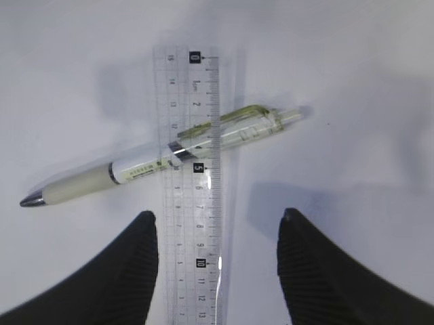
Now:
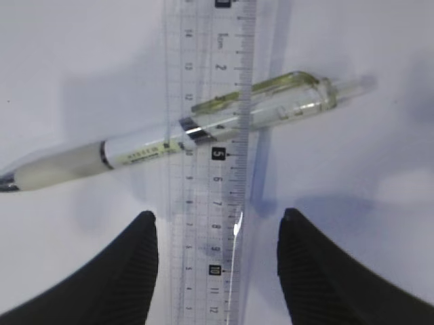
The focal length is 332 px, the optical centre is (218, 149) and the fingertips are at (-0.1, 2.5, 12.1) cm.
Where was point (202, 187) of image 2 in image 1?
[187, 194]
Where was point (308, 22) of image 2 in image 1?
[259, 69]
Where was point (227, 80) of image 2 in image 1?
[202, 113]
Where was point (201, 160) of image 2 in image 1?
[186, 173]
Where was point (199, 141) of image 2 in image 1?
[183, 159]
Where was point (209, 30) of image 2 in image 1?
[187, 78]
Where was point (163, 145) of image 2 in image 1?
[156, 163]
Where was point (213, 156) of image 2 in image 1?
[195, 170]
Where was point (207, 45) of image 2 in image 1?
[186, 89]
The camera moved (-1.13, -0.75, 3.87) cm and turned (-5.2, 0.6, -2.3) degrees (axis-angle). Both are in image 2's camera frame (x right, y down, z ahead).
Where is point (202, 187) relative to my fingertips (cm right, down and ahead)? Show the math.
In image 1: (187, 194)
Lens distortion: small
With the camera's turn undone = (187, 194) rotated by (5.2, -0.6, 2.3) degrees = (183, 162)
Disparity in y = 162 - 187 = -25 px
Pixels from centre = 162 - 149 = 13 px
Depth = (focal length * move down - pixels from centre * move ahead) / disparity = (332 * (-0.75) - 13 * 3.87) / (-25) = (-249 - 50.31) / (-25) = -299.31 / (-25) = 12.0 cm
Right of the camera = (x - centre x) * depth / focal length = (202 - 218) * 12.0 / 332 = -0.6 cm
Down from the camera = (y - centre y) * depth / focal length = (187 - 149) * 12.0 / 332 = 1.4 cm
Offset = (right, down, depth) - fingertips = (-0.6, 1.4, 12.0) - (-0.1, 2.5, 12.1) = (-0.5, -1.1, -0.1) cm
Between the fingers? maybe
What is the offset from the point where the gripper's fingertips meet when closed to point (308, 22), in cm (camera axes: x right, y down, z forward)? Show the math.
In image 1: (259, 69)
Lens distortion: small
With the camera's turn undone = (259, 69) rotated by (5.2, -0.6, 2.3) degrees = (260, 38)
Disparity in x = 260 - 308 = -48 px
Pixels from centre = 260 - 218 = 42 px
Depth = (focal length * move right - pixels from centre * move ahead) / disparity = (332 * (-1.13) - 42 * 3.87) / (-48) = (-375.16 - 162.54) / (-48) = -537.7 / (-48) = 11.2 cm
Right of the camera = (x - centre x) * depth / focal length = (308 - 218) * 11.2 / 332 = 3.0 cm
Down from the camera = (y - centre y) * depth / focal length = (22 - 149) * 11.2 / 332 = -4.3 cm
Offset = (right, down, depth) - fingertips = (3.0, -4.3, 11.2) - (-0.1, 2.5, 12.1) = (3.1, -6.8, -0.9) cm
Between the fingers? no
